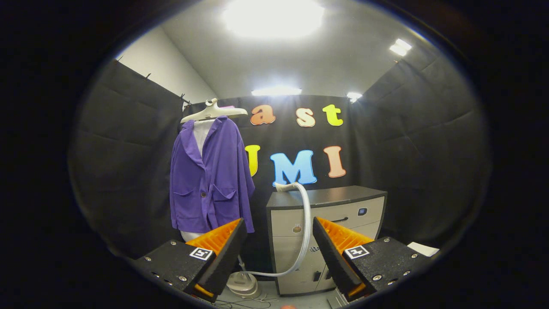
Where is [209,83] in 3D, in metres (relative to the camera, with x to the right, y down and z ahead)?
(-1.555, -1.967, 2.422)

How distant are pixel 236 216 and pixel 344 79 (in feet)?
10.65

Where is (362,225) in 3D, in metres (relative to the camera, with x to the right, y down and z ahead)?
(0.366, 0.327, 0.468)

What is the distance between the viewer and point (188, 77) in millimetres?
1720

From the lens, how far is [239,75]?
2328 millimetres

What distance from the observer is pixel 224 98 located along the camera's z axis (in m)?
3.10

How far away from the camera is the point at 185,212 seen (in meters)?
0.47

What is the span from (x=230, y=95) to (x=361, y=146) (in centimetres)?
324.0

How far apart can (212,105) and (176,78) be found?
6.306 feet

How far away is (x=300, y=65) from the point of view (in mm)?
2033

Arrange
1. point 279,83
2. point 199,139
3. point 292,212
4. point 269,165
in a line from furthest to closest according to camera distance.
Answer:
point 279,83
point 269,165
point 199,139
point 292,212

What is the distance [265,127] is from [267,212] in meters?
0.90

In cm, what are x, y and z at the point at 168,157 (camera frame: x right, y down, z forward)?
(-98.3, -2.4, 98.1)

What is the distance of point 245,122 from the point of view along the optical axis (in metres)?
1.22

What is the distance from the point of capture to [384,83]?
634 millimetres

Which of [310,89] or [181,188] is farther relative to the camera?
[310,89]

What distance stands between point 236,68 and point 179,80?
1163 mm

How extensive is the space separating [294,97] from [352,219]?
4.216ft

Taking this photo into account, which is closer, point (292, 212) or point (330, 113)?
point (292, 212)

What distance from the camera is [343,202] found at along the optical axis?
49.3cm

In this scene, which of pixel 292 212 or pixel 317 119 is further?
pixel 317 119

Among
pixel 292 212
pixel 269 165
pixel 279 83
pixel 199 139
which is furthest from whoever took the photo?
pixel 279 83

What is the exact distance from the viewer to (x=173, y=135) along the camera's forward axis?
1063mm
